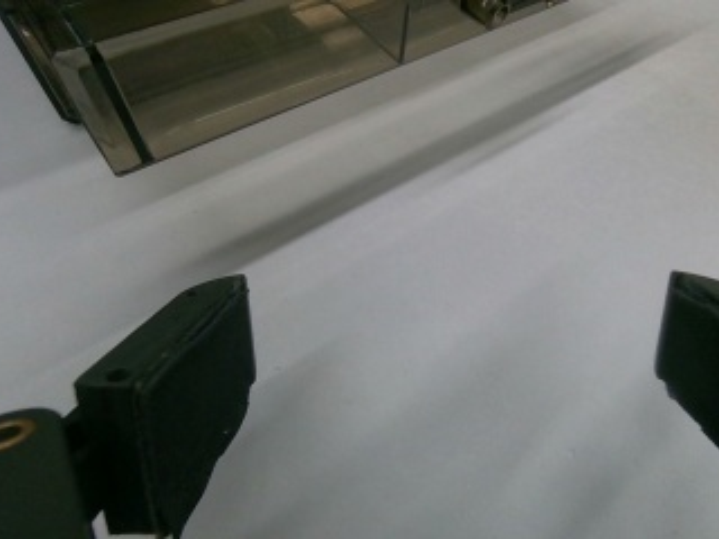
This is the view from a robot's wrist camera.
Need depth of the spot at pixel column 243, row 340 from the camera. Report lengths in cm.
Around 8.8 centimeters.
Tell me the distance from the camera to the drawer box seen at column 207, row 68. Report lengths in cm.
10.5 centimeters from the camera.
i need the depth for the spot at pixel column 295, row 362
Report lengths in cm.
It's 12.4 centimeters away.
How long would a straight line from the drawer box seen at column 207, row 68 to the spot at pixel column 358, row 466 be (cm)?
Somewhere around 9.2 centimeters.
Work out how far the spot at pixel column 538, row 414 is from the camera's viewpoint. Report lengths in cm.
Approximately 11.5 centimeters.
For this image, determine the depth of the spot at pixel column 358, row 466. Report lengths in cm.
Around 10.9 centimeters.
In this picture, how far from the camera is the spot at pixel column 374, row 474 (cm)?
Roughly 10.8 centimeters.
Is the spot at pixel column 264, row 295 more remote from the camera than the spot at pixel column 508, row 153? Reply YES or NO.
NO
